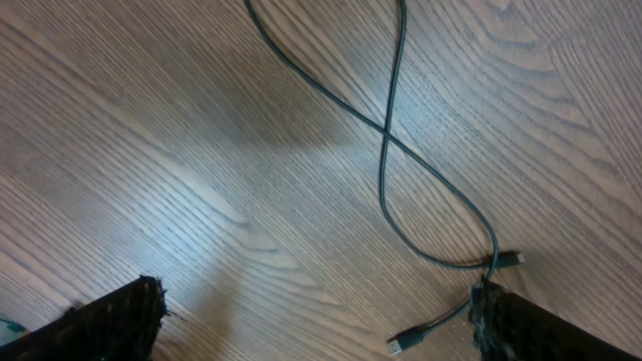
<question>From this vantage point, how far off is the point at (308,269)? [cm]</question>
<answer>32.4 cm</answer>
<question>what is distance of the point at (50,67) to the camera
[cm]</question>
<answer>26.0 cm</answer>
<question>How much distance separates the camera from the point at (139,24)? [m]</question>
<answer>0.251 m</answer>
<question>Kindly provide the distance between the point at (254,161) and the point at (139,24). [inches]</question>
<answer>5.4 in</answer>
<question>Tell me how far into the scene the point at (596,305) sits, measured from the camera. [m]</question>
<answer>0.345 m</answer>
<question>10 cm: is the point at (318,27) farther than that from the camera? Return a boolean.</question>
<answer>true</answer>
